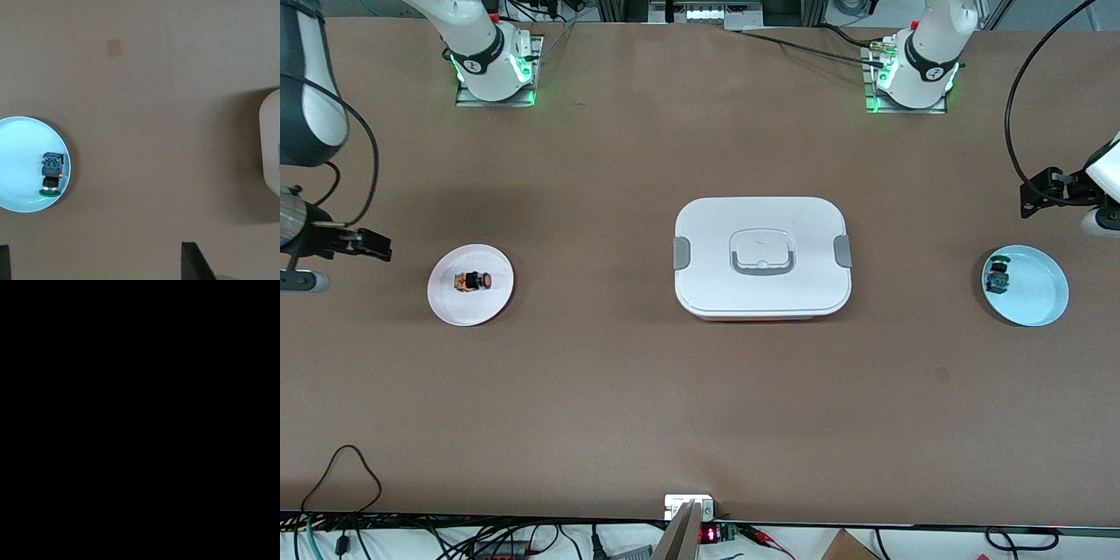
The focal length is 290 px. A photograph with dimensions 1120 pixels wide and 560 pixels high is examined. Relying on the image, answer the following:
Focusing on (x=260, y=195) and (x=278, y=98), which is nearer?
(x=278, y=98)

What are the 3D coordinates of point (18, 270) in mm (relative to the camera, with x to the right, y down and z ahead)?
(-250, 267, 573)

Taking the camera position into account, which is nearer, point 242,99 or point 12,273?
point 242,99

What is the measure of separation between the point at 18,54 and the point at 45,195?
262 mm

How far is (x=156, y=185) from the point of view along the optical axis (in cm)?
55.5

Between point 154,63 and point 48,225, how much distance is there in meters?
0.373

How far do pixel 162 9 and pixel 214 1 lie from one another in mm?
90

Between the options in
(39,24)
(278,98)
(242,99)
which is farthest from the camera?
(242,99)

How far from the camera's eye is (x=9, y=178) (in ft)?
1.770

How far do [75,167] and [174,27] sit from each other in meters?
0.311

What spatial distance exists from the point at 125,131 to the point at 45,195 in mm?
189

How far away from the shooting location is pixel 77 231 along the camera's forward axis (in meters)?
0.564

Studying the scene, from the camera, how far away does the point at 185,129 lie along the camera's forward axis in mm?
540

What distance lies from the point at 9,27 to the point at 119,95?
0.760 ft

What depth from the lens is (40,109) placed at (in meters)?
0.524

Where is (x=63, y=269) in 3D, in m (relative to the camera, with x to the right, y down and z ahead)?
(-0.157, 0.263, 0.576)

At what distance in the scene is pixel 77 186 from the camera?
550 millimetres

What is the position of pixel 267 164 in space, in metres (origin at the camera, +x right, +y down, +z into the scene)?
(0.223, 0.043, 0.527)

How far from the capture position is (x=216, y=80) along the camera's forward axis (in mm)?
528

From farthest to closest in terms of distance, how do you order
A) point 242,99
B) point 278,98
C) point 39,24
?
point 242,99 → point 39,24 → point 278,98

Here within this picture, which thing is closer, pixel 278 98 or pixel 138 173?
pixel 278 98

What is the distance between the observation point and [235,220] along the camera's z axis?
22.49 inches

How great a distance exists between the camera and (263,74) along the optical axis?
1.737 feet
